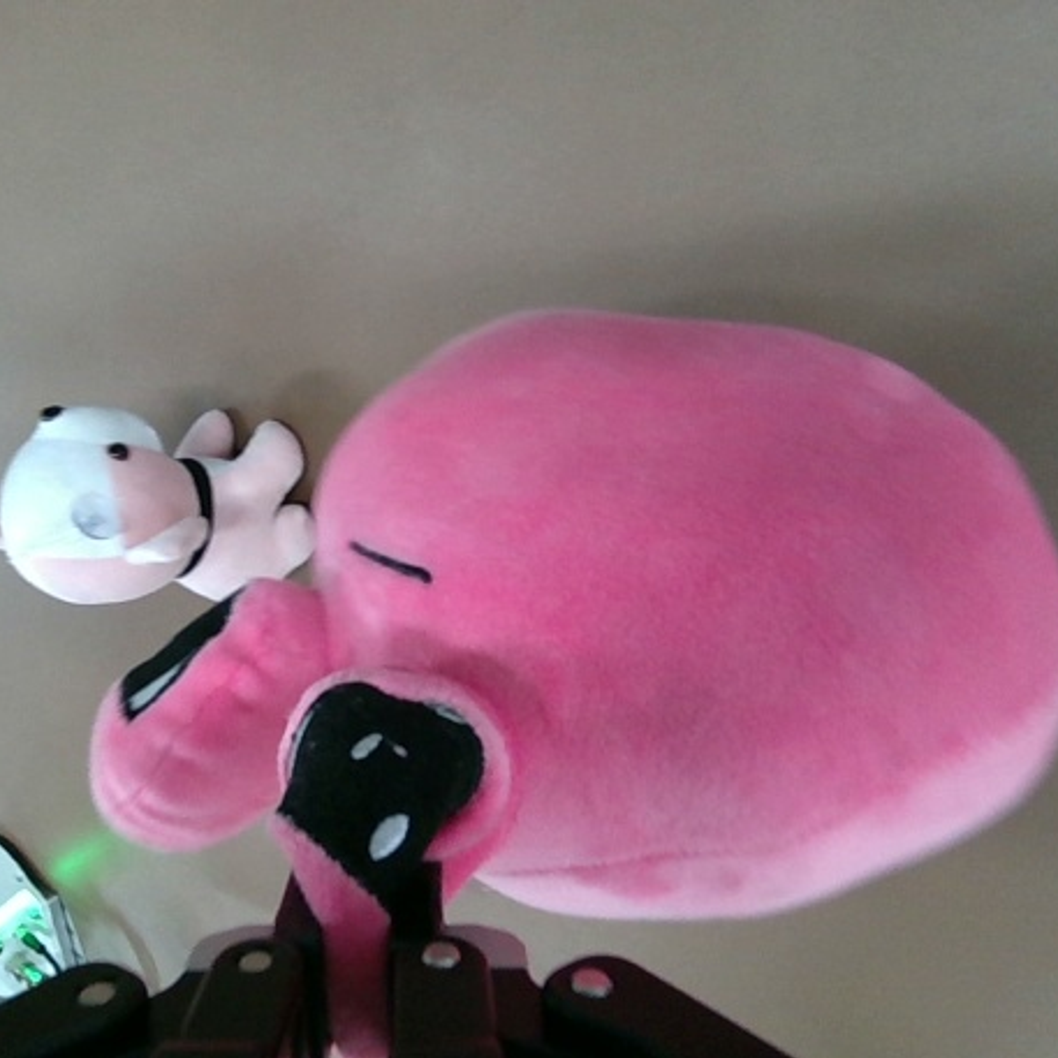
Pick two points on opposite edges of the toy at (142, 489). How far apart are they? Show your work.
True span ≈ 9.6 cm
Endpoints: (139, 595), (144, 422)
Span in pixels = √((144 - 139)² + (595 - 422)²) = 173 px
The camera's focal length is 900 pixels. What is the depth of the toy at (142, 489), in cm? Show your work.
Depth = focal length · true span / span in pixels = 900 · 9.6 / 173 = 49.9 cm
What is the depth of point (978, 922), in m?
0.427
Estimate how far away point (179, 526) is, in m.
0.459
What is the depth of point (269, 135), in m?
0.493
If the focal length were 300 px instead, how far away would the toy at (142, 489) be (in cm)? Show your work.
Depth = focal length · true span / span in pixels = 300 · 9.6 / 173 = 16.6 cm
